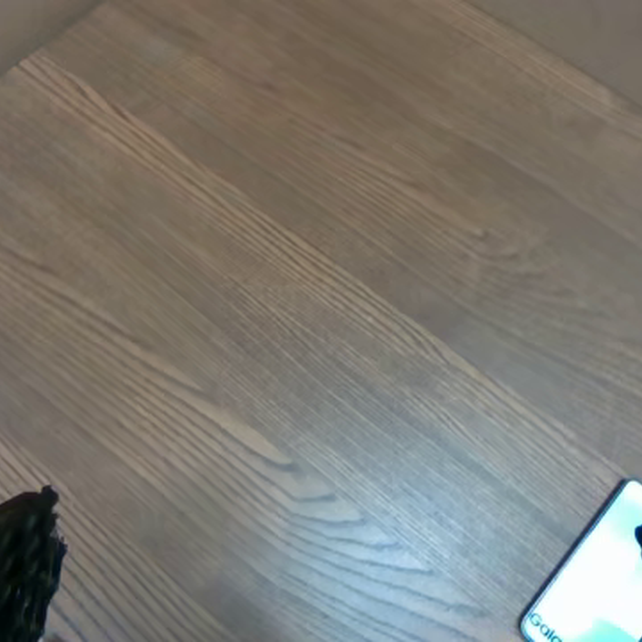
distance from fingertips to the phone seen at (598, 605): 17.4 inches
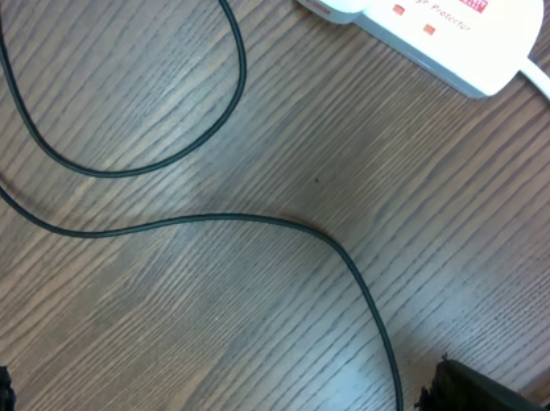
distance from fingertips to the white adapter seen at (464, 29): 10.5 inches
